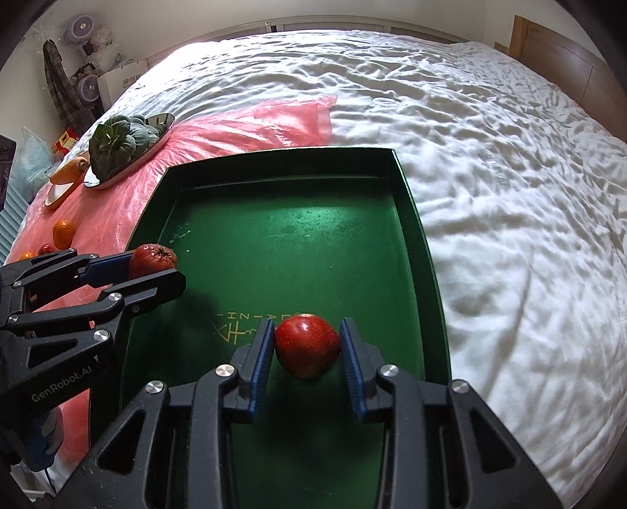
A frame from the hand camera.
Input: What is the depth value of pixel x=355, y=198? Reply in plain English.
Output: Looks like 19.8 centimetres.
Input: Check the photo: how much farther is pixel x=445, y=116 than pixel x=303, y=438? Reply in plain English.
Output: Depth difference is 14.1 centimetres.
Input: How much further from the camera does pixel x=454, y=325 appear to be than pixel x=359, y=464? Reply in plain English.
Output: About 3.5 centimetres further away.
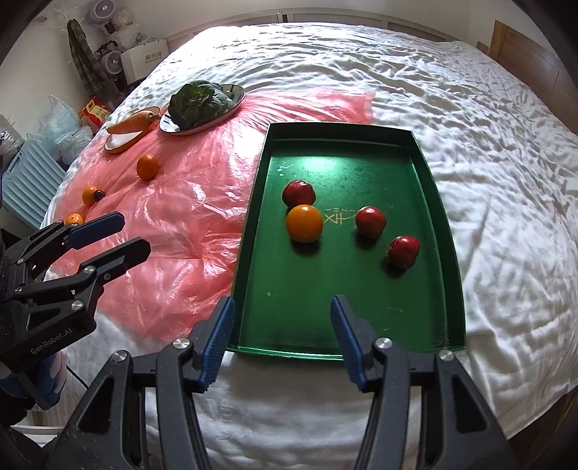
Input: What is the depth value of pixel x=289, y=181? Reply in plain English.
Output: Looks like 27.7 centimetres.
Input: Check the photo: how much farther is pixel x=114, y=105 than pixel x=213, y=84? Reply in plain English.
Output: Depth difference is 88.2 centimetres.
